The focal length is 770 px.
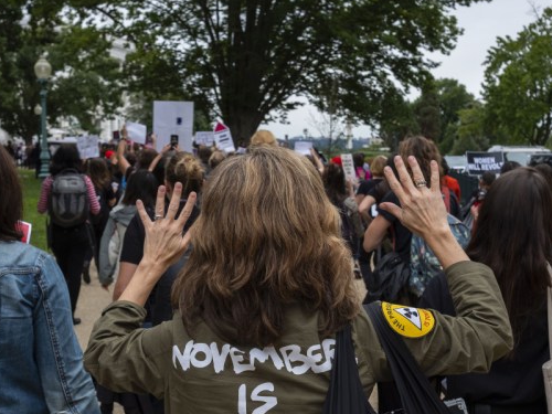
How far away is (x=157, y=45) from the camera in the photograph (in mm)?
26295

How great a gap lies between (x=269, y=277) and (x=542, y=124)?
44.8m

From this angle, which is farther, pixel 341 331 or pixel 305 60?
pixel 305 60

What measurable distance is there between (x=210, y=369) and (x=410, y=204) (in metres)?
0.69

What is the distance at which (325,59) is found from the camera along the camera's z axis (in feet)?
90.3

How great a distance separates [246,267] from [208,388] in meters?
0.30

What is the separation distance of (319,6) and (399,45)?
9.90ft

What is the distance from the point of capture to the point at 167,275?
3.64 m

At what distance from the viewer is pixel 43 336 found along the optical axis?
2339 millimetres

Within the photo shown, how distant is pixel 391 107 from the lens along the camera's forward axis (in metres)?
28.6

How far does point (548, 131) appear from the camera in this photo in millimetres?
43792

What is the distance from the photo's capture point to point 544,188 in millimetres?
2535

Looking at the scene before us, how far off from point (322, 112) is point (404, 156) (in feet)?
81.5

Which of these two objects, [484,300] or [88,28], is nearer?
[484,300]

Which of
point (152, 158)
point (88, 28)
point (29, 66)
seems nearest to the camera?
point (152, 158)

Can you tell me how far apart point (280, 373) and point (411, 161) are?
2.20 ft

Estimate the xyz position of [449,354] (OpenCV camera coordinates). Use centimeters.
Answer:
(41, 35, 181)

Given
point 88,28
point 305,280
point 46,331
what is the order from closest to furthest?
point 305,280, point 46,331, point 88,28

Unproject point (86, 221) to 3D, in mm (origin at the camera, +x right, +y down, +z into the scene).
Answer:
(-1875, 142, 7545)

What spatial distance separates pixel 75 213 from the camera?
7277 millimetres

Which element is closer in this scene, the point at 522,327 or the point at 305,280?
the point at 305,280

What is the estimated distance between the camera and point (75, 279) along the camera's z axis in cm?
768

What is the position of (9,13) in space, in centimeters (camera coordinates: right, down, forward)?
(-1005, -728, 2889)
